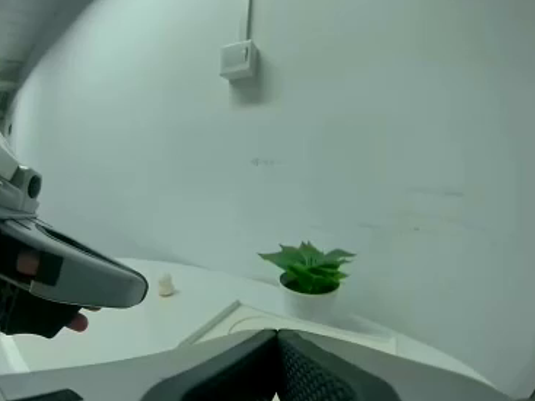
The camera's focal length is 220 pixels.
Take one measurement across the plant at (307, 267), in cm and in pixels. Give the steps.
Real size ~ 15.7 cm
Opposite edges: (263, 258), (346, 276)
Apparent size = sqrt((346 - 263)**2 + (276 - 258)**2) = 85 px
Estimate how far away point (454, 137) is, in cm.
39.4
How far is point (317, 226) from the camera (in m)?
0.537
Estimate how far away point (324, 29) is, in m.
0.443
